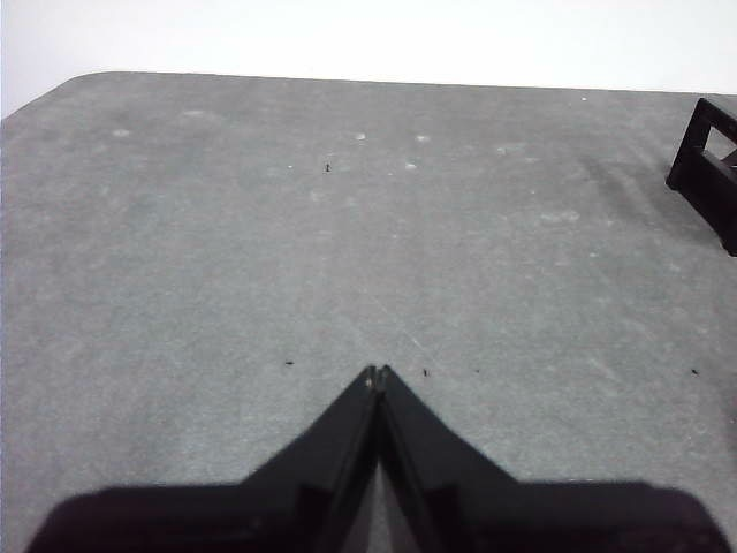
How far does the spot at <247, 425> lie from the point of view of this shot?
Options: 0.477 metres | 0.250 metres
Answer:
0.250 metres
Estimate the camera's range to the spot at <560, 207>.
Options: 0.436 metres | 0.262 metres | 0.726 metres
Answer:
0.436 metres
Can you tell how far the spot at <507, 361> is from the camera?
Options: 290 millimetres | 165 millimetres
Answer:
290 millimetres
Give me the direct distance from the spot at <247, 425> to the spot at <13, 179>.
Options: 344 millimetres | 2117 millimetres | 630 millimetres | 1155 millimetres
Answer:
344 millimetres
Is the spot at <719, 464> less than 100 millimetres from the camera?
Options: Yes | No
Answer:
No
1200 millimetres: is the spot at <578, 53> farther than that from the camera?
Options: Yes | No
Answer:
No
